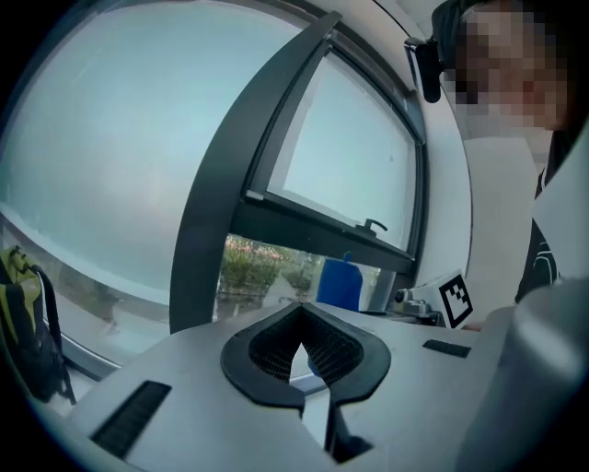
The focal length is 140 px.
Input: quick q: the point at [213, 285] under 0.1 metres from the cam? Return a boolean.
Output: False
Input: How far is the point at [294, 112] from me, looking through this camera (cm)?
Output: Looks like 27 centimetres.
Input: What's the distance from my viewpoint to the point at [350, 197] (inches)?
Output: 18 inches, roughly.
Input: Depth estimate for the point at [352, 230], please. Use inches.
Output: 15 inches or so.
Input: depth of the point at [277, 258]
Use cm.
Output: Around 40 centimetres.
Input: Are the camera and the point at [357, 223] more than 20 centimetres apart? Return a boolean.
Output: True
